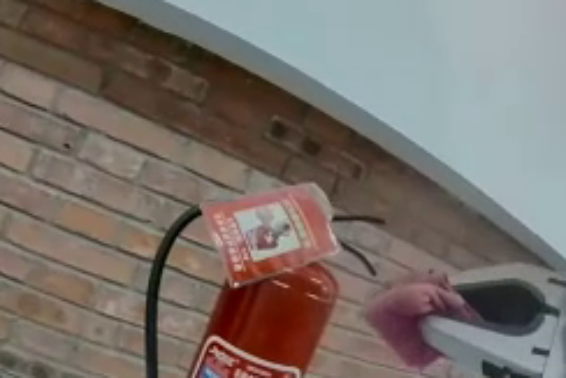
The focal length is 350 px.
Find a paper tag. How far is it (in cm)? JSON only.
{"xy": [267, 235], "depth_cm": 35.4}
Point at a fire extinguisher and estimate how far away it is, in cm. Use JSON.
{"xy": [263, 332], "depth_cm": 34.6}
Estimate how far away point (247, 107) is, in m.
0.647
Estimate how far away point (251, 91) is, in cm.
64.7
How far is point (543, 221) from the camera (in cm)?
71.3
